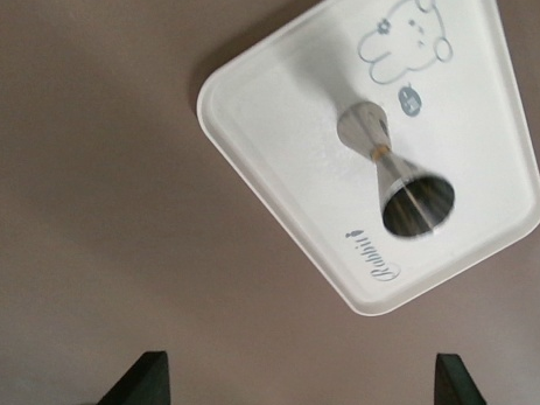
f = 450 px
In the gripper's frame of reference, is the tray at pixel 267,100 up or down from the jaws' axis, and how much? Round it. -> Up: 13 centimeters.
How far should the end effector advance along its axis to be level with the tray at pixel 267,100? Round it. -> Roughly 17 centimeters.
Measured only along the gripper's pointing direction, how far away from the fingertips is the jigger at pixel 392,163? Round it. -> Roughly 13 centimeters.
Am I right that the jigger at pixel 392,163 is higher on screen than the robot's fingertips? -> Yes.
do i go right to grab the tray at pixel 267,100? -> No.
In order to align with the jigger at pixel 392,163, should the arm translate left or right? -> Right.
